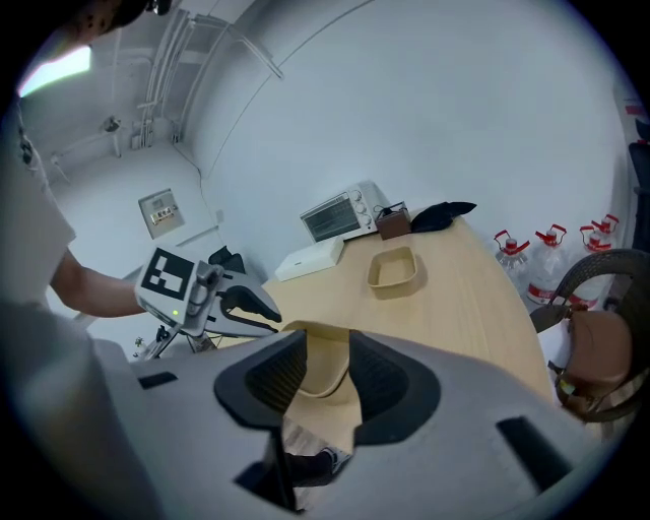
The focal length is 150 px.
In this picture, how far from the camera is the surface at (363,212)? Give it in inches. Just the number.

28.4

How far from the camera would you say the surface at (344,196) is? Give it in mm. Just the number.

723

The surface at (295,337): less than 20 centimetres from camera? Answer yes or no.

Yes

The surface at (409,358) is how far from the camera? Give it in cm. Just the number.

6.8

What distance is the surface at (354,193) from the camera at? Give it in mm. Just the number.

691

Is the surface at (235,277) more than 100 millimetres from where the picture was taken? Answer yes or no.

Yes

